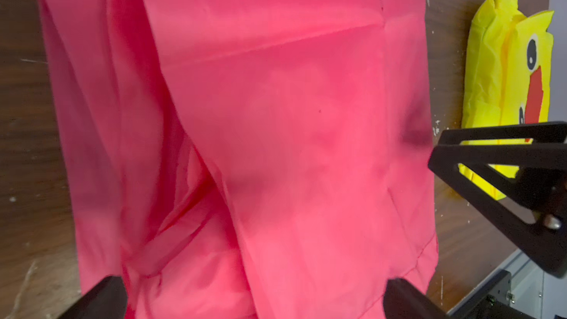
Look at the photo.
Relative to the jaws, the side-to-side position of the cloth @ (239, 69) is 0.008 metres left.
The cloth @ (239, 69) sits 0.123 metres from the camera.
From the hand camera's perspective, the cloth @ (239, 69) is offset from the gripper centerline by 0.057 metres up.
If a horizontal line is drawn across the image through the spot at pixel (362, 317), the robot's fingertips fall above it.
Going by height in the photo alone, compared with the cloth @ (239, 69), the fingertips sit lower.
